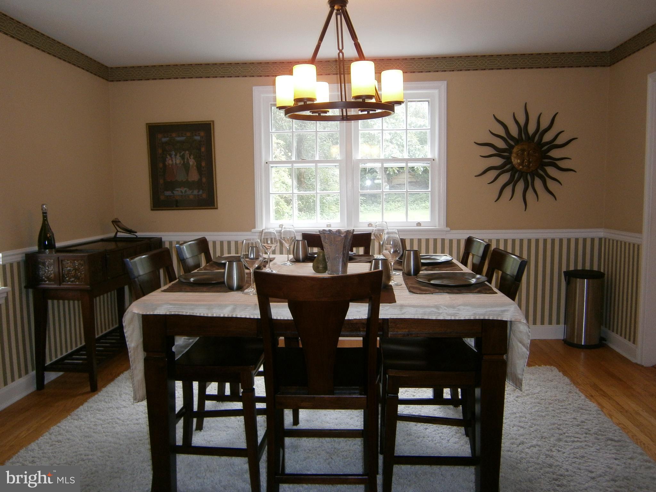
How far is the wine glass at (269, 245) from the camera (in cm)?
257.1
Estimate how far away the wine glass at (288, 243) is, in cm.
281.0
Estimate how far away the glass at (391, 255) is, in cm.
215.8
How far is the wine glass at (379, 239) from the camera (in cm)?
307.0
